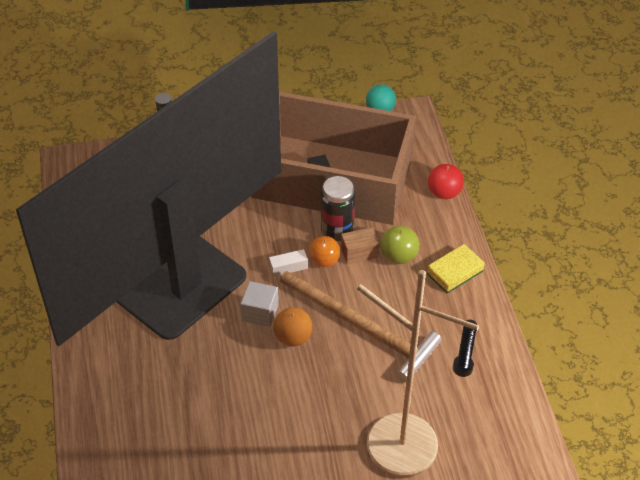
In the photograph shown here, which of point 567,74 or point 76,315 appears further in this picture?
point 567,74

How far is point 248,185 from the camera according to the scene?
7.105ft

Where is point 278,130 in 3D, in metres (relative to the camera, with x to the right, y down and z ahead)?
(-0.079, -0.208, 2.145)

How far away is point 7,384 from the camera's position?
3019mm

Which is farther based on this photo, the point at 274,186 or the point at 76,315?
the point at 274,186

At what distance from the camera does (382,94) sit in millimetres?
2443

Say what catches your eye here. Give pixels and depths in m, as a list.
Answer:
- bolt [465,352]: 1.660 m
- cube [259,304]: 2.078 m

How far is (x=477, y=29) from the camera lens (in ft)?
13.124

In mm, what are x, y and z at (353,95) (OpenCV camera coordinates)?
(112, -484, 3772)

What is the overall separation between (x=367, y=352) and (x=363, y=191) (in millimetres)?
339

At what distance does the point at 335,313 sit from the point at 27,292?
1.404 m

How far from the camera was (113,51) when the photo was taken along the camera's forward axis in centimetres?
391.4

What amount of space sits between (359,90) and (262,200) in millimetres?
1545

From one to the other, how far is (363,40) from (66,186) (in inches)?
92.87

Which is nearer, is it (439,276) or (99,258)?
(99,258)

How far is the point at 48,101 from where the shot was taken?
3746 mm

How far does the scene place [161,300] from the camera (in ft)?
7.023

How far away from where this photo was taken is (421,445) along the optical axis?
1.934 metres
